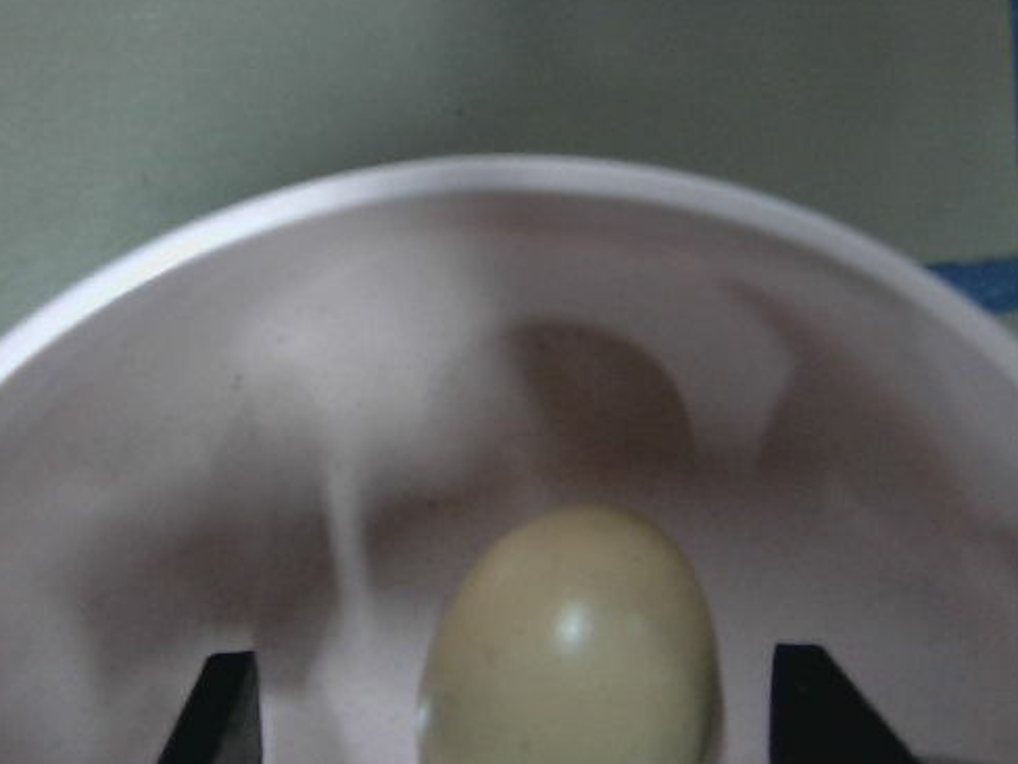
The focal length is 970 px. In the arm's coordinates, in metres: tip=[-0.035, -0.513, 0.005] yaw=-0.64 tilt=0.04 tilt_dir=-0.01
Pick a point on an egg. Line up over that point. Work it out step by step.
Egg: pixel (568, 689)
Where the gripper would land: (508, 686)
Offset right in the picture ≈ 0.005 m
Offset up in the picture ≈ 0.013 m
Picture right, in the arm's axes = (cos(yaw), sin(yaw)) = (cos(-0.64), sin(-0.64)) = (0.802, -0.597)
Picture up, in the arm's axes = (-sin(yaw), cos(yaw)) = (0.597, 0.802)
Move = offset right × picture right + offset up × picture up = 0.005 × (0.802, -0.597) + 0.013 × (0.597, 0.802) = (0.012, 0.007) m
Goal = tip + move = (-0.035, -0.513) + (0.012, 0.007) = (-0.023, -0.506) m
Distance to move = √(0.012² + 0.007²) = 0.014 m
Already lined up (within 0.02 m)? 0.014 < 0.02, so yes
